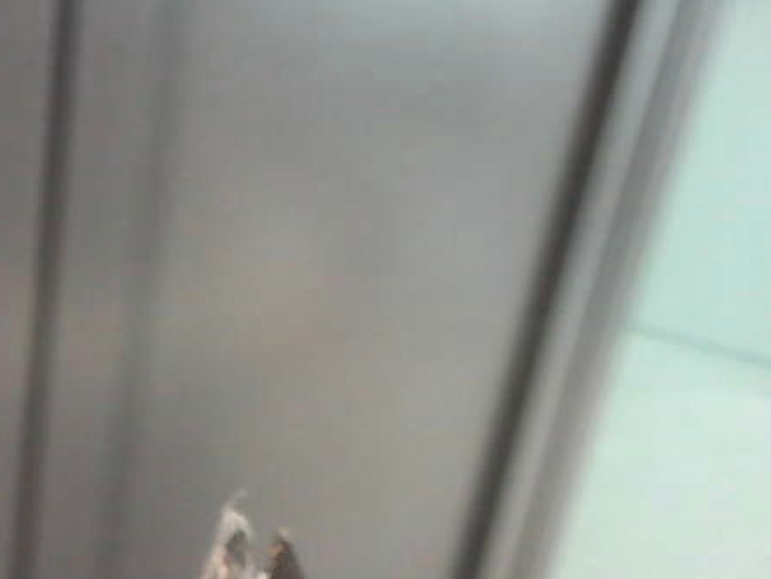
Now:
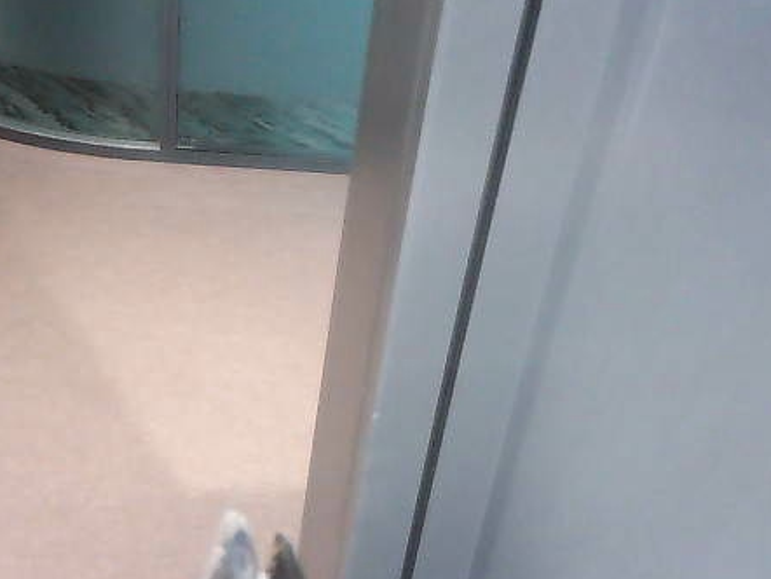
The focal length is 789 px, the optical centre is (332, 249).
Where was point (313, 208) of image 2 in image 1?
out of view
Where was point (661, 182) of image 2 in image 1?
[194, 420]
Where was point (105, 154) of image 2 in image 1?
out of view
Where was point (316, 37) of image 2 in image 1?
out of view
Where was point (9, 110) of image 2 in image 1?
out of view
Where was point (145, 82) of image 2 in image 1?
out of view
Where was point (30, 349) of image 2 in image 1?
out of view
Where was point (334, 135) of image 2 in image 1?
hidden
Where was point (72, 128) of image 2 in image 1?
out of view
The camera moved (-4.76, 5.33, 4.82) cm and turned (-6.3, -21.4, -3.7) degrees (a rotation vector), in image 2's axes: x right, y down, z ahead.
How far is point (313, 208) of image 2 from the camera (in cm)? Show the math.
Same point in image 1: out of view, so can't triangulate
Depth by eye ~ 229.8 cm
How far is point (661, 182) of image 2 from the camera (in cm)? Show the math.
Same point in image 1: (194, 420)
Lens distortion: small
Corrected for the turn = (194, 420) rotated by (6.3, 21.4, 3.7) degrees = (484, 331)
Disparity in x = 484 - 661 = -177 px
Pixels from centre = 484 - 332 = 152 px
Depth = (focal length * move right - pixels from centre * move ahead) / disparity = (789 * (-4.76) - 152 * 4.82) / (-177) = (-3755.64 - 732.64) / (-177) = -4488.28 / (-177) = 25.4 cm
